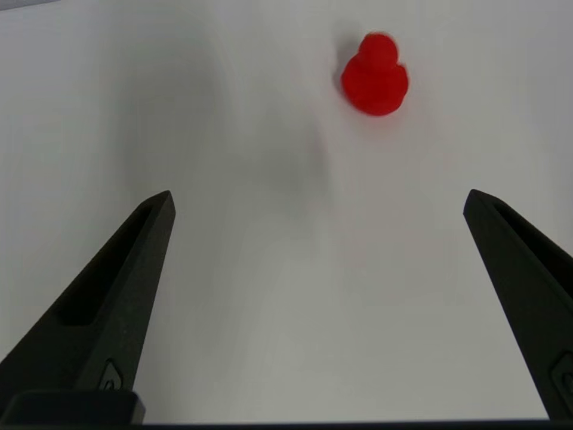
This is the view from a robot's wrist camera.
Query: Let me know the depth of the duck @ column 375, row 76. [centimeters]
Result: 25.6 cm
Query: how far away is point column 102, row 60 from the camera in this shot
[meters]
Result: 0.293 m
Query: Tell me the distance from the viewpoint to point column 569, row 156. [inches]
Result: 10.9 in
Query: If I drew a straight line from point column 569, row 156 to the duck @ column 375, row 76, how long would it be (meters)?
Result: 0.159 m
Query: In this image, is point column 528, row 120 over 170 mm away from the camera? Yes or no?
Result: Yes
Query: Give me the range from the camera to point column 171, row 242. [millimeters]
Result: 259 mm
